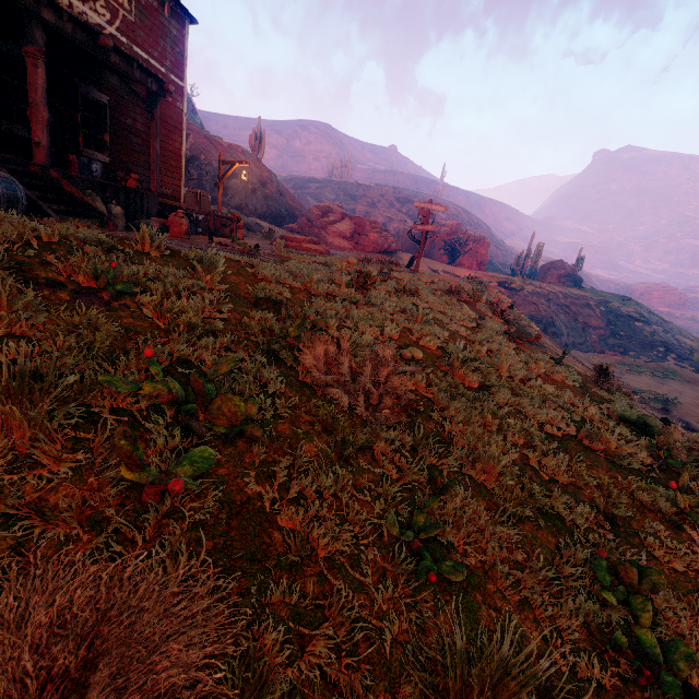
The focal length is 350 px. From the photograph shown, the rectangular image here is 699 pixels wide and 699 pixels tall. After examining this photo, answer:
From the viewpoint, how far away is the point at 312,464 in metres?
2.38

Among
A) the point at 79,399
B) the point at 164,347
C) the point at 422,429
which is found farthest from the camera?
the point at 422,429

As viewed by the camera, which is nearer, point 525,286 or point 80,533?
point 80,533

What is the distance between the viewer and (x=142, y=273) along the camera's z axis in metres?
3.70

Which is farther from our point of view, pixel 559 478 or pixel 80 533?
pixel 559 478

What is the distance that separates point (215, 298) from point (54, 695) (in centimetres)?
334

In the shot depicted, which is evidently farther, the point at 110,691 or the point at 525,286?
the point at 525,286

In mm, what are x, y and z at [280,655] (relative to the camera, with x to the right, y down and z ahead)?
(-288, 1273, 1452)

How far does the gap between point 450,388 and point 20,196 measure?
6.63 metres

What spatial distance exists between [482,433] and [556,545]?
1234 mm

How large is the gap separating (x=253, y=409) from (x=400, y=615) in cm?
147

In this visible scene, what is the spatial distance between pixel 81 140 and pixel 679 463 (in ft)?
46.7

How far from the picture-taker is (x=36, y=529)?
147 centimetres

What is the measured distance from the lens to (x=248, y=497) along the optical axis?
2.09 meters

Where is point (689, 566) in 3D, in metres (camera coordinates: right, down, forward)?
(2.84, 1.81, 2.92)

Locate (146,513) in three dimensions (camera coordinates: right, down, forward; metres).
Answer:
(-1.01, 0.82, 1.74)

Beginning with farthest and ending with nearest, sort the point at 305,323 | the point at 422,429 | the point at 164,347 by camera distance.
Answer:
the point at 305,323
the point at 422,429
the point at 164,347

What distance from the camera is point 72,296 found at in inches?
116

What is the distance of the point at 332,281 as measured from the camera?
771 cm

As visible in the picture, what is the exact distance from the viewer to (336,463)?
250cm

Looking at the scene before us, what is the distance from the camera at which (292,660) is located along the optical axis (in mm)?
1496

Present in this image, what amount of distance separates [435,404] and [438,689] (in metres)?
2.79

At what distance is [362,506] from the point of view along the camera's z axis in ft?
7.68
